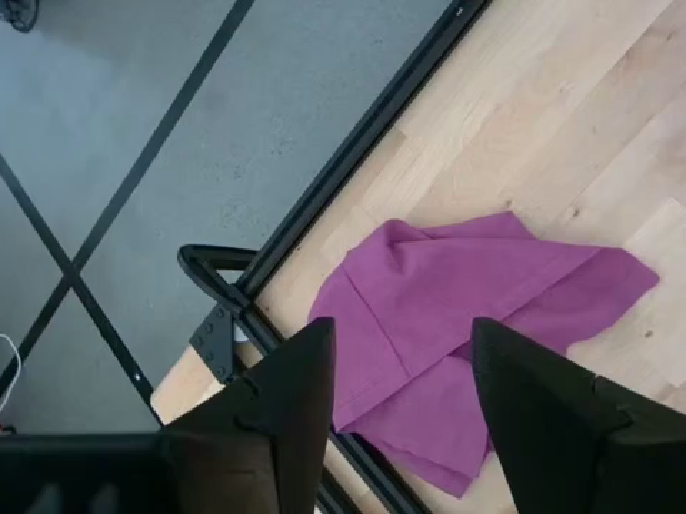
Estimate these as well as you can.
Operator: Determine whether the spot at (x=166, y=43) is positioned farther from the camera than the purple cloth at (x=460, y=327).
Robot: Yes
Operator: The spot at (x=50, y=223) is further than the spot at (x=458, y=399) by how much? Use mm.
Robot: 1688
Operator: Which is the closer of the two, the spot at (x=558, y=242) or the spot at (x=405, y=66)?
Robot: spot at (x=558, y=242)
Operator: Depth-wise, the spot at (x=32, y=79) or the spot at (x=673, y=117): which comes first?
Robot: spot at (x=673, y=117)
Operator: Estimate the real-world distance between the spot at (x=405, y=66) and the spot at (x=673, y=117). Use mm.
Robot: 209
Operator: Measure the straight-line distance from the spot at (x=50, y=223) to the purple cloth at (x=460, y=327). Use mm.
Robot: 2157
